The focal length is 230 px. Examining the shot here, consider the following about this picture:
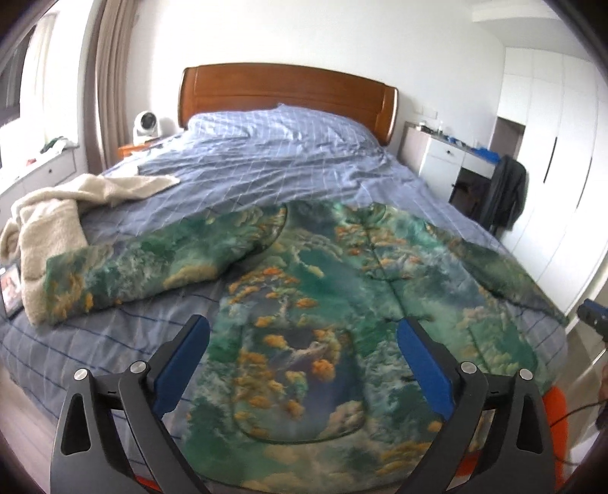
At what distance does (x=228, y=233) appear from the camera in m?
0.43

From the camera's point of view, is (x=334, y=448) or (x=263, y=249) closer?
(x=334, y=448)

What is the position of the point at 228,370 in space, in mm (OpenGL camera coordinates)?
(-83, -132, -233)

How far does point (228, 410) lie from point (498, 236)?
9.005 ft

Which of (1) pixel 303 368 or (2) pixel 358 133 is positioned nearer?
(1) pixel 303 368

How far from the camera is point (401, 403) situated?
0.21 metres

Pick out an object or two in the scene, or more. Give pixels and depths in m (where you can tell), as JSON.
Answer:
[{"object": "cream garment", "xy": [53, 224]}, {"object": "green patterned jacket", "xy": [342, 304], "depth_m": 0.334}, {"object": "bed", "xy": [266, 171], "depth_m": 0.828}]

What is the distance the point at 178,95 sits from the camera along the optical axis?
1430mm

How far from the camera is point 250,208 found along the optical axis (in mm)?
533

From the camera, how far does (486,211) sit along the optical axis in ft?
5.11

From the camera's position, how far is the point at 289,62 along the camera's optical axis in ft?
4.75

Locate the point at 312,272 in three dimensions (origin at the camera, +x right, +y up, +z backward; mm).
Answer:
(18, -31, -388)

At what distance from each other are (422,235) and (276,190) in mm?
440

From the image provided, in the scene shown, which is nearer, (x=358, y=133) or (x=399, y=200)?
(x=399, y=200)

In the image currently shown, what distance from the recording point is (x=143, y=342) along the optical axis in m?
0.25

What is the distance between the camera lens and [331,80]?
149.8 cm

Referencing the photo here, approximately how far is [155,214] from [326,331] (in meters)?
0.48

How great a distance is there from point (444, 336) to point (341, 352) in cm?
16.6
